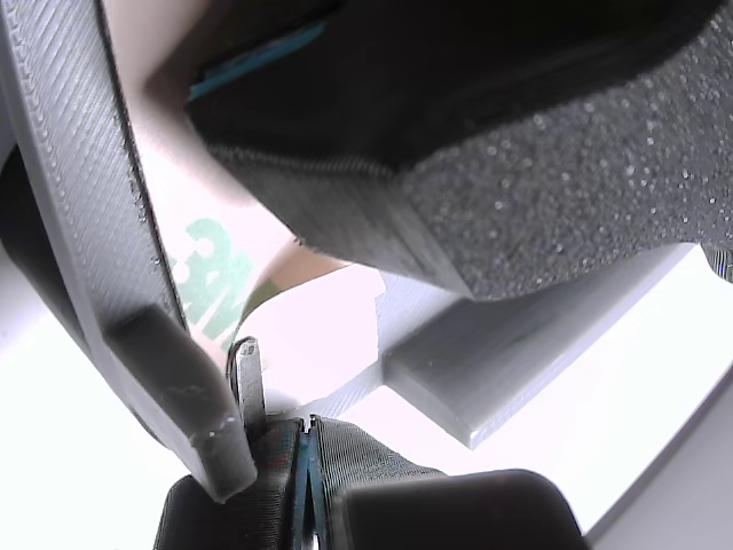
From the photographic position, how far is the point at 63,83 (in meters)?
0.070

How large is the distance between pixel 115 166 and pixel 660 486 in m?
0.728

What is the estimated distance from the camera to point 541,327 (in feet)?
0.465

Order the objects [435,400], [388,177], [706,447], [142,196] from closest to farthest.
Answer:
1. [388,177]
2. [142,196]
3. [435,400]
4. [706,447]

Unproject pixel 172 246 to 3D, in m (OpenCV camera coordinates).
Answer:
(-0.024, -0.005, 0.091)

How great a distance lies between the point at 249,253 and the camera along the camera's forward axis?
101 mm

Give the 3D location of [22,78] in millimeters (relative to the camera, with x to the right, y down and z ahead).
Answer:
(-34, -21, 65)

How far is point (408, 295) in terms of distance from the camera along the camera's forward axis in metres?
0.133

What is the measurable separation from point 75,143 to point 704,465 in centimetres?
76.6

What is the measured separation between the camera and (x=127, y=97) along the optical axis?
7.5 cm

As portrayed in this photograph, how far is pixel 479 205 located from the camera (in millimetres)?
66

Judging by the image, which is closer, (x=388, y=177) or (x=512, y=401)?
(x=388, y=177)

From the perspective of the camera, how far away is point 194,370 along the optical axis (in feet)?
0.279

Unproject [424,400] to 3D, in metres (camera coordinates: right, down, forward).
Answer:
(0.008, 0.018, 0.133)

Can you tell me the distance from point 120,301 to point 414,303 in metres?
0.058

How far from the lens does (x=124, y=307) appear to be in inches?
3.59

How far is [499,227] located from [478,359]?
68 millimetres

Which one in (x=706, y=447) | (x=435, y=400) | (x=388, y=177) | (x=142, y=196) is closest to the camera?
(x=388, y=177)

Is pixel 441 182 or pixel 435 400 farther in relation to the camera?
pixel 435 400

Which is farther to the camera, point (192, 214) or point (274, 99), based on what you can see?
point (192, 214)

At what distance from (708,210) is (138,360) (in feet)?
0.214

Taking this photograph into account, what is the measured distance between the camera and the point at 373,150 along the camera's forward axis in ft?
0.202

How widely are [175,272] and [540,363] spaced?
70mm
